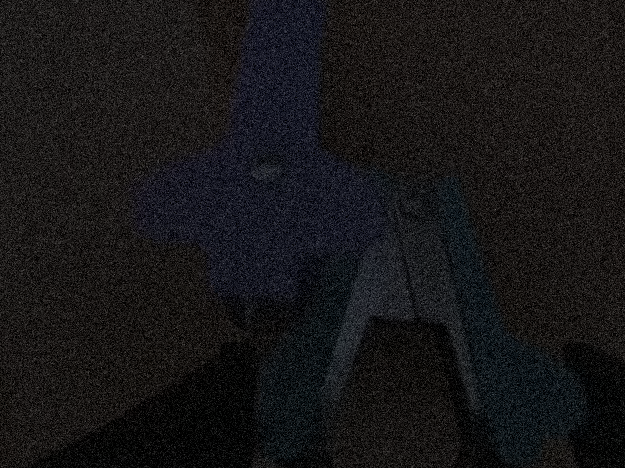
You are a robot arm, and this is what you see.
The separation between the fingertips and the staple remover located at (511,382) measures 1.8 cm.
